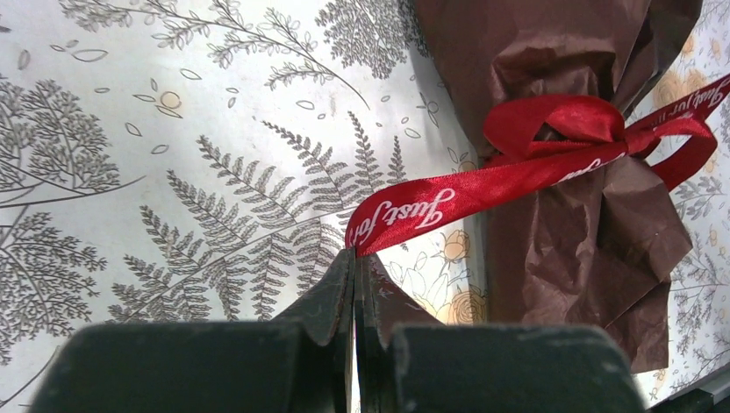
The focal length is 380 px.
Query: I want to know how far the spot at pixel <425, 345> is from the spot at pixel <479, 65>.
[a] 0.108 m
[b] 0.167 m
Result: b
Query: Depth of the spot at pixel <416, 285> from the viewer?
[a] 0.407 m
[b] 0.812 m
[c] 0.204 m
Result: c
Query: Say the depth of the spot at pixel <538, 99>.
[a] 0.266 m
[b] 0.660 m
[c] 0.419 m
[d] 0.169 m
Result: d
Query: What distance separates the spot at pixel <425, 345> from the camera?
[a] 0.081 m
[b] 0.020 m
[c] 0.032 m
[d] 0.051 m
Result: c
